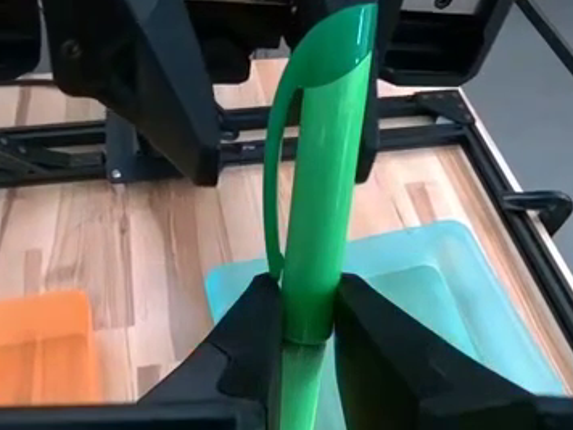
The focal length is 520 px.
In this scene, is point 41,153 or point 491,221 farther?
point 491,221

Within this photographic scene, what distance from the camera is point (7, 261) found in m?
0.50

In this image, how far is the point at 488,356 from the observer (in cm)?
50.4

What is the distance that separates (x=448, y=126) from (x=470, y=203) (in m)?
0.11

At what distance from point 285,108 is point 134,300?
43.0 cm

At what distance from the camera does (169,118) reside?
119 mm

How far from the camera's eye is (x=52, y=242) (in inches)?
20.47

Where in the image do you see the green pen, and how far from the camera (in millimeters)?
(321, 160), 97 millimeters

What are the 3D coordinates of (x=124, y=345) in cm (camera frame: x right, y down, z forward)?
(-14.7, 11.8, 46.7)

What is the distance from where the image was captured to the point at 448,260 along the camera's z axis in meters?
0.55

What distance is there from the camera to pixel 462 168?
0.64 meters

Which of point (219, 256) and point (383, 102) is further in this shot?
point (383, 102)

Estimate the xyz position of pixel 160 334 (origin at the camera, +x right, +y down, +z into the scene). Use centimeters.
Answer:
(-11.7, 11.0, 47.7)

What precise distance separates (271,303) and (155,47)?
63 mm

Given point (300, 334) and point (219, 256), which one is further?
point (219, 256)

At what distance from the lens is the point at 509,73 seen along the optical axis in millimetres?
2196

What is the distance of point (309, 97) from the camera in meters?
0.10

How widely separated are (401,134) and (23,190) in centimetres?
44.4
